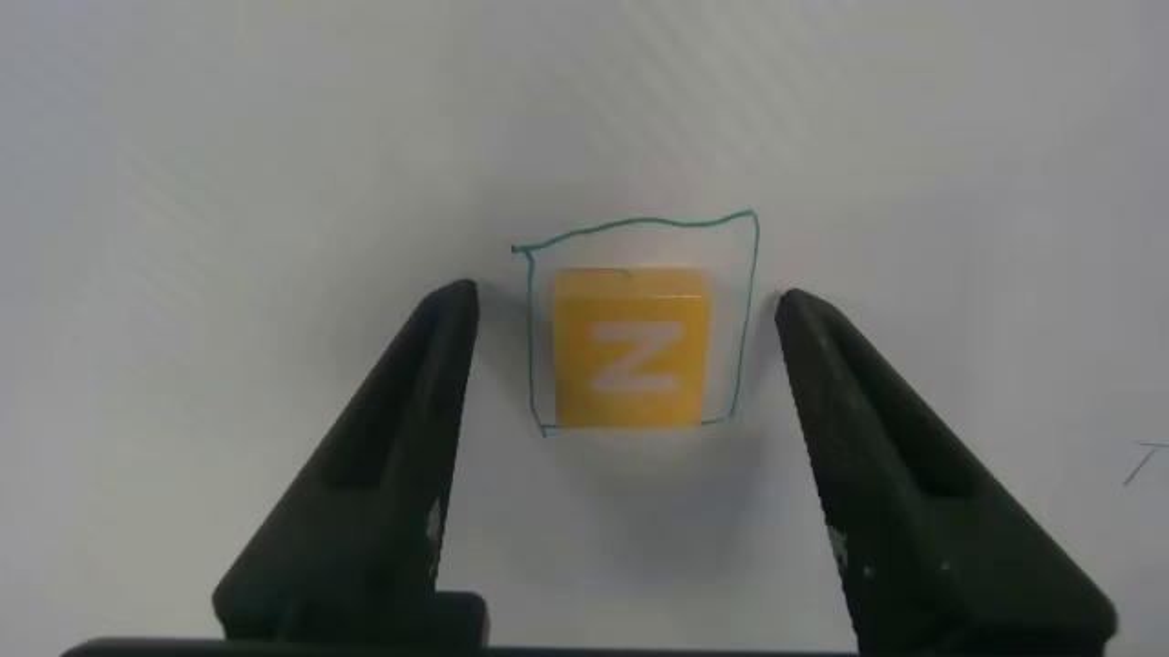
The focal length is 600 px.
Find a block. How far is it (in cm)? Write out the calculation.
Position in the image: (631, 312)
Edge pixels: (631, 269), (631, 426)
Span in pixels = 426 - 269 = 157 px
Real span ~ 3.3 cm
Depth = focal length * real span / span in pixels = 600 * 3.3 / 157 = 12.6 cm
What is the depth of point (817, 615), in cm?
17.5
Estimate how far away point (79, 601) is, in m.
0.161
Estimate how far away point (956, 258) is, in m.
0.127
